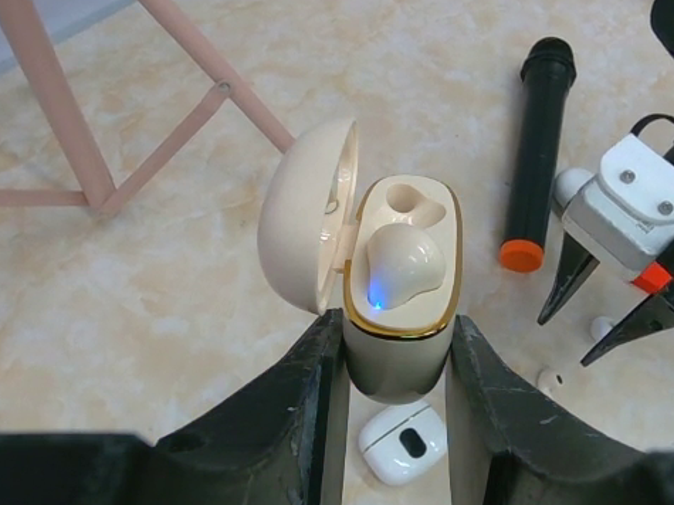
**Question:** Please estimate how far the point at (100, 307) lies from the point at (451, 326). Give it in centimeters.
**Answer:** I'd say 37.6 cm.

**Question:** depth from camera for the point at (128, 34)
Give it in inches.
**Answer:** About 23.4 in.

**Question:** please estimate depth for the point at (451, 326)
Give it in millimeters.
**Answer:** Around 116 mm.

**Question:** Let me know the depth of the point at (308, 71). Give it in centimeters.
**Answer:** It's roughly 57.8 cm from the lens.

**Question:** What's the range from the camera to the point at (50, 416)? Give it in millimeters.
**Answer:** 401 mm, roughly.

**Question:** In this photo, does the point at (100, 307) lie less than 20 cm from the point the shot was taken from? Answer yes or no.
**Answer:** No

